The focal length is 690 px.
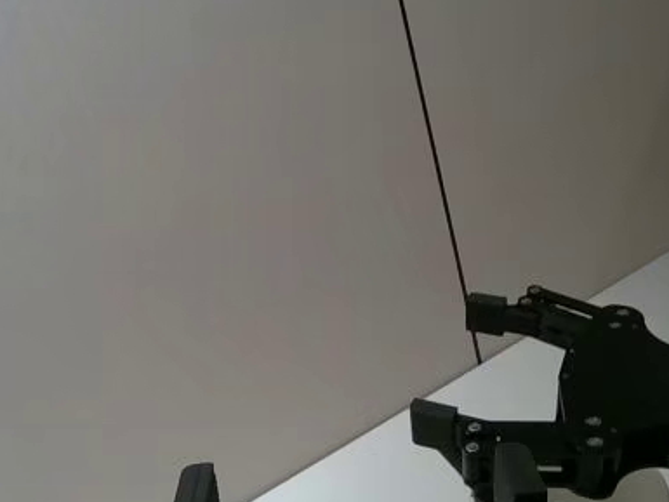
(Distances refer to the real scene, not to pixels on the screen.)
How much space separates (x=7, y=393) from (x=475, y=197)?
0.396 m

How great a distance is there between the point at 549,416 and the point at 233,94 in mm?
347

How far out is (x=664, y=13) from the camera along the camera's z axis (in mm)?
664

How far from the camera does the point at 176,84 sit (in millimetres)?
455

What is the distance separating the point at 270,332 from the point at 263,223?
0.084 metres

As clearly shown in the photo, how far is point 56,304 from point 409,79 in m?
0.313

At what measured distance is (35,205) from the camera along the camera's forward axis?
1.384ft

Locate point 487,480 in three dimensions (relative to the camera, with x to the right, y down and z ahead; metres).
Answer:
(0.056, 0.083, 0.249)

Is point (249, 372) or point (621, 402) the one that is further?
point (249, 372)

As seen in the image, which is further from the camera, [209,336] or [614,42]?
[614,42]

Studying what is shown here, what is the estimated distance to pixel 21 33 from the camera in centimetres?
40.3

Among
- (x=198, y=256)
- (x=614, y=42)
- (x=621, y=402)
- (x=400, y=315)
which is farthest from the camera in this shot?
(x=614, y=42)

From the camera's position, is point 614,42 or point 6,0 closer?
point 6,0

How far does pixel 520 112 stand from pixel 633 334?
14.25 inches

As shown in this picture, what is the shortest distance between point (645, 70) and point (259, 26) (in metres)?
0.405

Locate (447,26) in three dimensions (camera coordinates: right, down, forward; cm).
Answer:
(9.1, -18.2, 55.5)

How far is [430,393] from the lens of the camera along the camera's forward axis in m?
0.611

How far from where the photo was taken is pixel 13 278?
422mm

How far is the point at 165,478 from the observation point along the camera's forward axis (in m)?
0.495

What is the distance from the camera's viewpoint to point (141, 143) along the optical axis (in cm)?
44.9

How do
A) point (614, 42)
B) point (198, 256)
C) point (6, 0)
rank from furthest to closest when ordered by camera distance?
point (614, 42)
point (198, 256)
point (6, 0)

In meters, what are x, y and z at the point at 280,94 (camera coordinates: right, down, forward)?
(-0.039, -0.113, 0.493)

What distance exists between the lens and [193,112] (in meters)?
0.464
